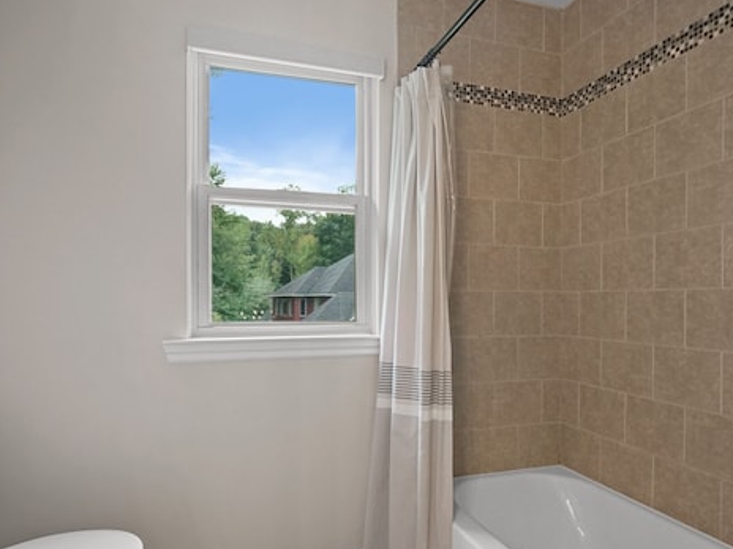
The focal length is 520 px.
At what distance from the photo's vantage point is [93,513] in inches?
73.7

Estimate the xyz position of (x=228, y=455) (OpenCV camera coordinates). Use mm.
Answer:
(-540, 709, 2024)

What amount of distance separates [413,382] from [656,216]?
1117 mm

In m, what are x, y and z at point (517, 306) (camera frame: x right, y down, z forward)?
(0.70, 0.15, 2.38)

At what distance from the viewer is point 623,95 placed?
83.3 inches

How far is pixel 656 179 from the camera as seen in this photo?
6.40 ft

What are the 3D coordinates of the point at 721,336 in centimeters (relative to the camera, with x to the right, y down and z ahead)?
(118, 21, 169)

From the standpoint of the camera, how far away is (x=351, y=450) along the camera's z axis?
2.17 m

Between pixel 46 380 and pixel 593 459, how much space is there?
222 cm

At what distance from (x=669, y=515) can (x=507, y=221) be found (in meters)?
1.32

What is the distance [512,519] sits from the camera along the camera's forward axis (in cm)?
222

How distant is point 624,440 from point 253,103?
6.80ft

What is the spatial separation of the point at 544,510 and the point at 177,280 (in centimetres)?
184

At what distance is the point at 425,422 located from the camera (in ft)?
6.31

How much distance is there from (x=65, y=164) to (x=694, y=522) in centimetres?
255

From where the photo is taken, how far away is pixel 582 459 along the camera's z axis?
2328 mm

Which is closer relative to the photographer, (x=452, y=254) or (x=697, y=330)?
(x=697, y=330)

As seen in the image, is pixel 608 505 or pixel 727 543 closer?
pixel 727 543

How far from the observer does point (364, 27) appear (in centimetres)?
222

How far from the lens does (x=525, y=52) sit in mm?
2429

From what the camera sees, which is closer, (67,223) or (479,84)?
(67,223)
